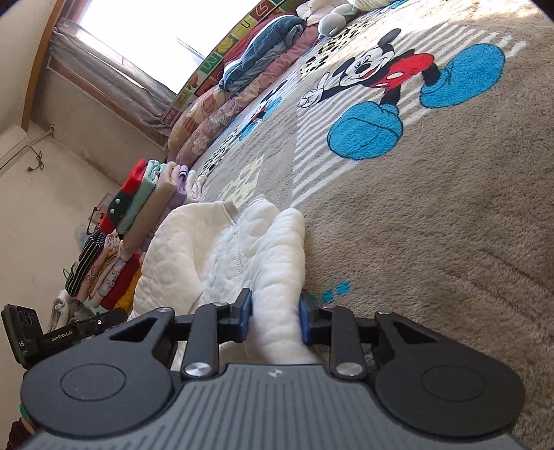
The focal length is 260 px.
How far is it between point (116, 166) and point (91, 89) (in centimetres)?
81.7

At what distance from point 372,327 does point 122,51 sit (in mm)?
2218

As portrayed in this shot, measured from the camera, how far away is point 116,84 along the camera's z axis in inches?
56.23

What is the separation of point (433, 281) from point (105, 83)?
87.26 inches

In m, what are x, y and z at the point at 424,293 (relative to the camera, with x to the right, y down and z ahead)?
(0.070, 0.028, 0.103)

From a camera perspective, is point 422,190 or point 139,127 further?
point 139,127

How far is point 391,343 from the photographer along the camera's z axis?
0.063 meters

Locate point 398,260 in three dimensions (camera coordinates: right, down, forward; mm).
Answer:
(65, 14, 125)

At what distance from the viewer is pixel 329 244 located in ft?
0.571

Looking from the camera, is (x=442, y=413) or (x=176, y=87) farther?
(x=176, y=87)

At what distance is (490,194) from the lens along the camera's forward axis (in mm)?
93

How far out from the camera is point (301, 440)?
0.034 meters

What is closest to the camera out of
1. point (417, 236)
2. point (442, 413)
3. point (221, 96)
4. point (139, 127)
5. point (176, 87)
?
point (442, 413)

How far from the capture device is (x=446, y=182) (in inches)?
4.70

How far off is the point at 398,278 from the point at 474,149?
0.090 meters

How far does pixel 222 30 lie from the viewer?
130.7 centimetres

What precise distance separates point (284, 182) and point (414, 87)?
0.585 feet

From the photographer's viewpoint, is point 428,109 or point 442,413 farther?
point 428,109

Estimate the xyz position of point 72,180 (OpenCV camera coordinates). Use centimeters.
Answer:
(-190.8, -49.8, 185.8)

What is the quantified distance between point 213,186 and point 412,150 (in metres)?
0.492

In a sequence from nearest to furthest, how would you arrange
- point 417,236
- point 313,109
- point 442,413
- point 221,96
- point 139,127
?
point 442,413, point 417,236, point 313,109, point 221,96, point 139,127

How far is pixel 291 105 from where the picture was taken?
1.569 ft

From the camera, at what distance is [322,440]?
34 millimetres
